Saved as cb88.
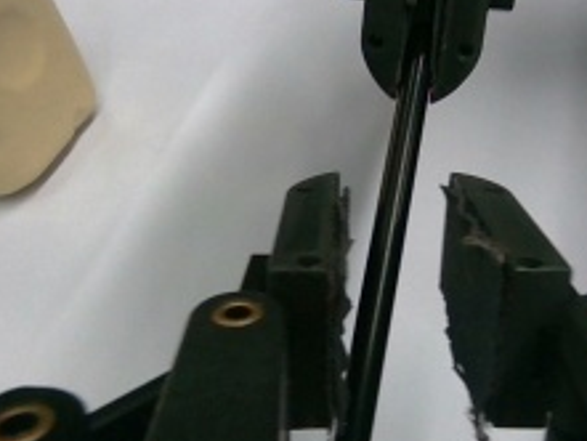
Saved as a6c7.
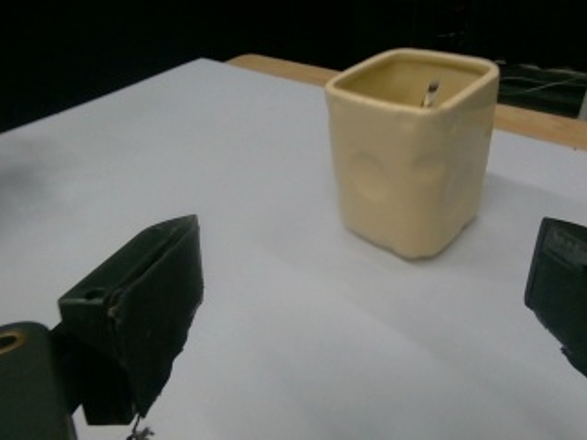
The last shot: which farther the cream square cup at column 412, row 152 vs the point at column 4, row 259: the point at column 4, row 259
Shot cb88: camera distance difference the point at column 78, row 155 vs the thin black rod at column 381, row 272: 0.208 meters
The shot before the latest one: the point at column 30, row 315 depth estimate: 0.246 meters
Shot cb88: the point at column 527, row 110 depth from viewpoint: 0.278 meters
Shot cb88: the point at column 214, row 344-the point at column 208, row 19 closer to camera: the point at column 214, row 344
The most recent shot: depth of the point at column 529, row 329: 0.210 meters
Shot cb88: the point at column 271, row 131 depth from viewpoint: 0.292 meters
